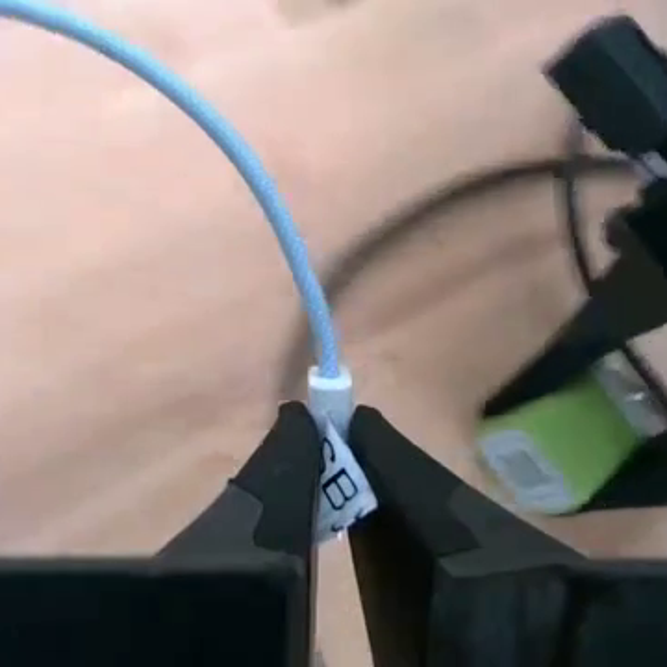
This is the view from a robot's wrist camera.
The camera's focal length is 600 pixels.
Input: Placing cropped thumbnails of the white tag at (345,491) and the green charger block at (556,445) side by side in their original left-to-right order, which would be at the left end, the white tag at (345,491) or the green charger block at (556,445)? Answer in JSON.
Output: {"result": "the white tag"}
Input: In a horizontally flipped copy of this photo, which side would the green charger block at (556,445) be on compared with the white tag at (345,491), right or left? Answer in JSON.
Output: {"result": "left"}
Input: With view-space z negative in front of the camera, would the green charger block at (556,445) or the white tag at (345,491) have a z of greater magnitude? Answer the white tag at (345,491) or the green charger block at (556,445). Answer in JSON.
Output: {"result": "the green charger block"}
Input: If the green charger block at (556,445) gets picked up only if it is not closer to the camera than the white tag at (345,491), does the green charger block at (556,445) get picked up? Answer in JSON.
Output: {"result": "yes"}
